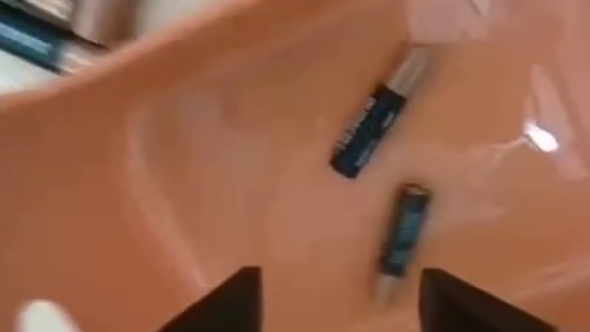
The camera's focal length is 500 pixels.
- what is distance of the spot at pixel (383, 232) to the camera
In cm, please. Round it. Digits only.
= 18
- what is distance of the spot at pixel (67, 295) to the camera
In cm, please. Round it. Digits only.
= 14
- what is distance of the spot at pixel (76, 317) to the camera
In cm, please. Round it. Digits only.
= 14
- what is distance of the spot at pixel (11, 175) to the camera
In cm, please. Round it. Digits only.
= 13
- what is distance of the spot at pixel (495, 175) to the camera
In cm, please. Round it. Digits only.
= 17
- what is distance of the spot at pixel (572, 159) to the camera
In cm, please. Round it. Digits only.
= 16
